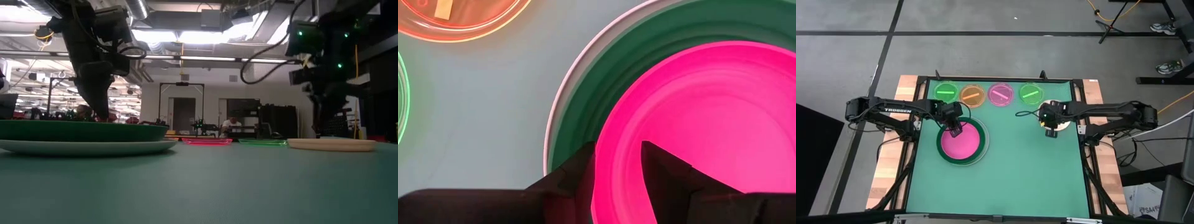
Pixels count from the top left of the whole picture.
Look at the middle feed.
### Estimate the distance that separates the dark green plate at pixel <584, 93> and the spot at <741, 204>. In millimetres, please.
107

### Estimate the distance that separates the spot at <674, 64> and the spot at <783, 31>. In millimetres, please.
77

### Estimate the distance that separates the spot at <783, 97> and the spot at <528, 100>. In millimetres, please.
188

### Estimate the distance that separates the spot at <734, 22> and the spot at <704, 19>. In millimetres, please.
21

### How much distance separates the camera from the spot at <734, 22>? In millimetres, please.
136

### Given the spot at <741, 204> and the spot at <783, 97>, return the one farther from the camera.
spot at <783, 97>

